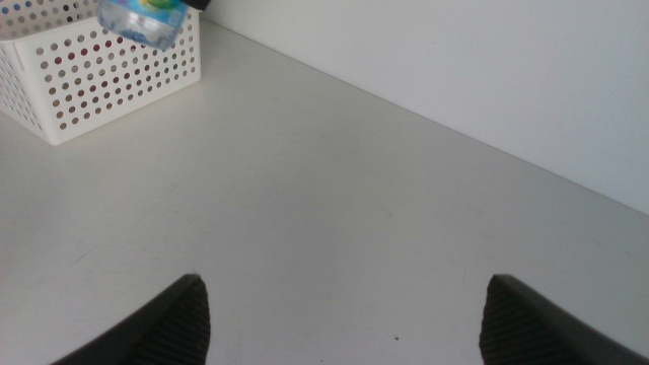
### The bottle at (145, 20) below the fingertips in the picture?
No.

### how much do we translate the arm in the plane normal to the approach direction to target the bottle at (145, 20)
Left by 0.150 meters / up by 0.064 meters.

